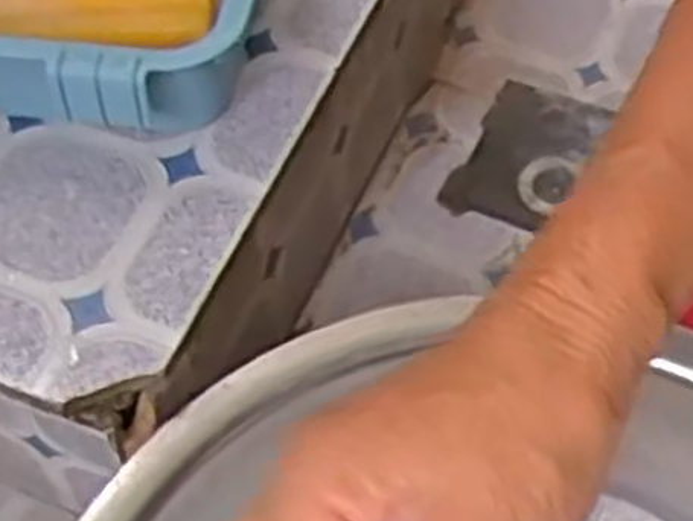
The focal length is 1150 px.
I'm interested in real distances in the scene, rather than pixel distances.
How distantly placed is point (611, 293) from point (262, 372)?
18.1cm

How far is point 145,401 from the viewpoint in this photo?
0.418 m

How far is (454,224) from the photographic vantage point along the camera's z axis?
58.7cm

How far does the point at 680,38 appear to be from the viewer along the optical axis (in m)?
0.322

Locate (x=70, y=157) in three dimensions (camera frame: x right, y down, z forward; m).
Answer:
(-0.113, -0.042, 0.470)

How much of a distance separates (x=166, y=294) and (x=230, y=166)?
65 millimetres

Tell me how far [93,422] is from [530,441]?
20.1cm

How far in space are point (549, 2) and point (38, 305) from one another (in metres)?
0.382

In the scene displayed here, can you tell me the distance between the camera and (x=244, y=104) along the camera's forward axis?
48.6 cm

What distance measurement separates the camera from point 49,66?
0.423 m

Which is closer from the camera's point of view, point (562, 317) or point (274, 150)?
point (562, 317)

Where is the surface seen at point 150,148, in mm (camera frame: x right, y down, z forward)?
(-80, -46, 469)

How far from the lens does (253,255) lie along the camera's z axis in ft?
1.555

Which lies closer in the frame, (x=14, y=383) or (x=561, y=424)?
(x=561, y=424)

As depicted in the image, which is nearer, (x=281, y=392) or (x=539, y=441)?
(x=539, y=441)

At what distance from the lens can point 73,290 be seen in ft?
1.418

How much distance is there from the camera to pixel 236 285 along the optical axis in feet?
1.530

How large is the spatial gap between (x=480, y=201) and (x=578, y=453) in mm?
339

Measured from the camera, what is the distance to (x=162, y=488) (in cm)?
40.9

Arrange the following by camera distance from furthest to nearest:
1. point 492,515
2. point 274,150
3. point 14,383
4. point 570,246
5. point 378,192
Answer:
point 378,192
point 274,150
point 14,383
point 570,246
point 492,515

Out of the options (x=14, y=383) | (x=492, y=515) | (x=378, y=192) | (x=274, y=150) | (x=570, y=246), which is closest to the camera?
(x=492, y=515)

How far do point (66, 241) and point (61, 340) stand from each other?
0.151ft

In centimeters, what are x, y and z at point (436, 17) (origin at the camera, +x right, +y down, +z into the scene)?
(5.2, -13.9, 65.5)
